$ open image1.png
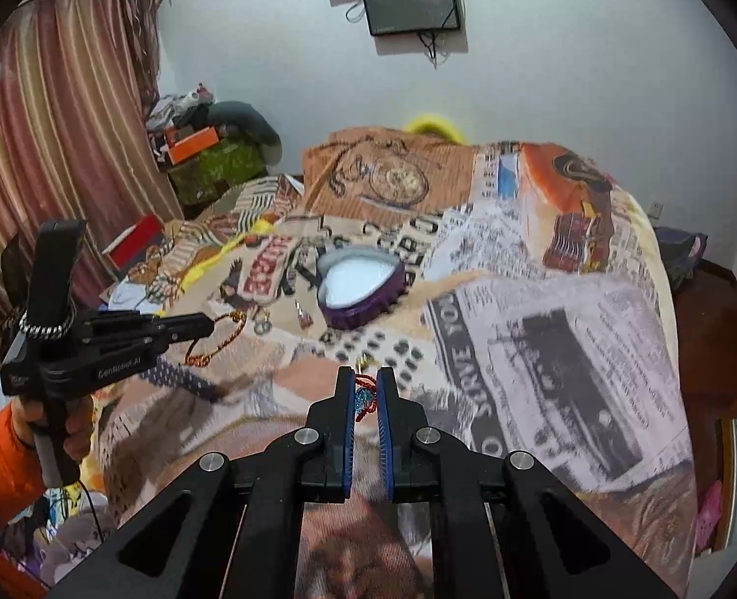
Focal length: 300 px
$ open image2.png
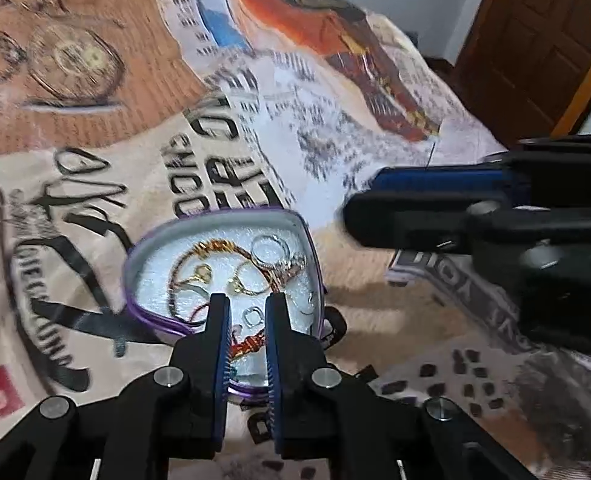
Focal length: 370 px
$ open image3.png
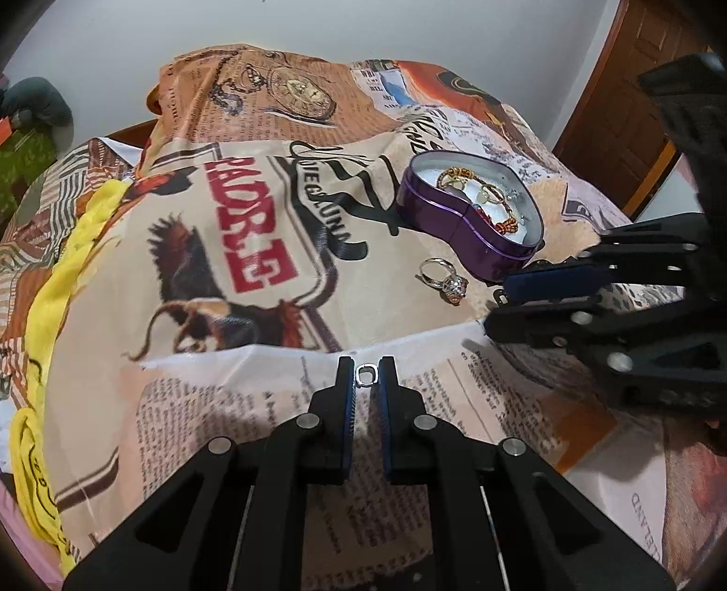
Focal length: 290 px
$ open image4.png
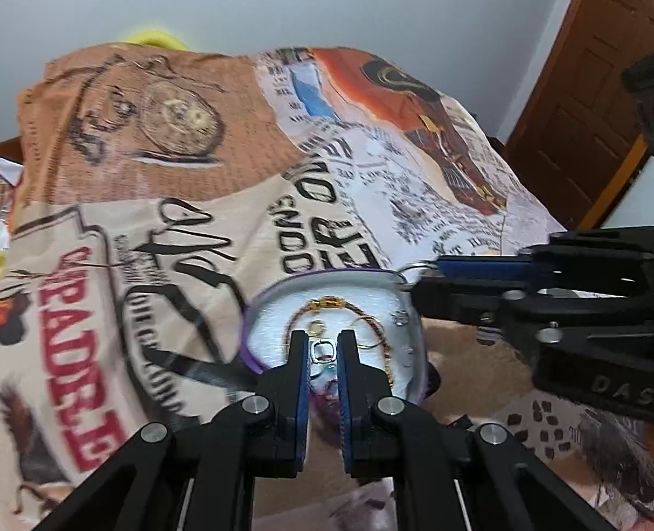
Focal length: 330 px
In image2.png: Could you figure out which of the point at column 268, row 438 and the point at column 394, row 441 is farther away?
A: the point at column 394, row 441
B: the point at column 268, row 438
B

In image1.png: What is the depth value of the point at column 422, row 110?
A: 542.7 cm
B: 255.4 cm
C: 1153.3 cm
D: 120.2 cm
D

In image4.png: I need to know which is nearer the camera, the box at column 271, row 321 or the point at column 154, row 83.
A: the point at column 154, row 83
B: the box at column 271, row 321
B

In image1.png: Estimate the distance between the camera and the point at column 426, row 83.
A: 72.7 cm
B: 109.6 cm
B

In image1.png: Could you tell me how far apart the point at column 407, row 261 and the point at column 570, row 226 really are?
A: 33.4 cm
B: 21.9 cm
A

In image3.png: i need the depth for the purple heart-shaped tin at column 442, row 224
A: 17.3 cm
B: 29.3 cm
A

